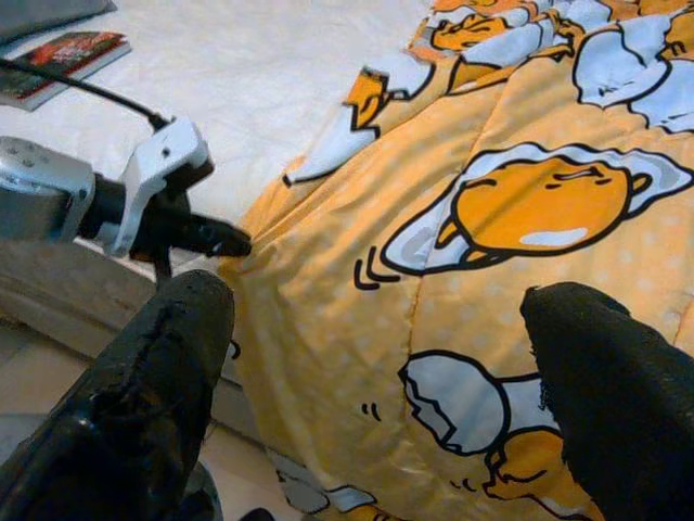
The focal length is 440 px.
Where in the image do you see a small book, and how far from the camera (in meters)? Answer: (x=65, y=55), 0.701 m
